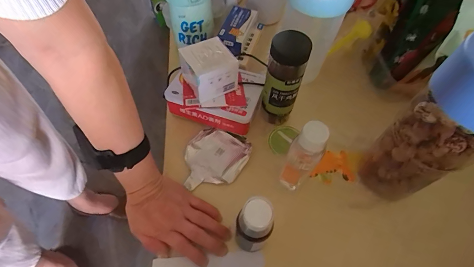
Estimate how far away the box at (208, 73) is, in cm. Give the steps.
Endpoints: (202, 41), (220, 95)
Actual size: about 9.0 cm
Size in the image = sqrt((220 - 202)^2 + (95 - 41)^2) = 57 px
Focal length: about 280 px
Distance = focal length * actual size / size in the image = 280 * 9.0 / 57 = 44.2 cm
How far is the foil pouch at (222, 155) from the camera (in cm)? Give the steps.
Endpoints: (184, 157), (249, 157)
Actual size: about 10.4 cm
Size in the image = 249 - 184 = 65 px
Distance = focal length * actual size / size in the image = 280 * 10.4 / 65 = 44.8 cm
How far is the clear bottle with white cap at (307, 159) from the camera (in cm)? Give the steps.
Endpoints: (325, 124), (282, 184)
Actual size: about 9.7 cm
Size in the image = sqrt((325 - 282)^2 + (184 - 124)^2) = 74 px
Distance = focal length * actual size / size in the image = 280 * 9.7 / 74 = 36.7 cm
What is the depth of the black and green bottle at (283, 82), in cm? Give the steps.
Endpoints: (297, 30), (269, 121)
Actual size: about 14.7 cm
Size in the image = sqrt((297 - 269)^2 + (121 - 30)^2) = 95 px
Distance = focal length * actual size / size in the image = 280 * 14.7 / 95 = 43.3 cm
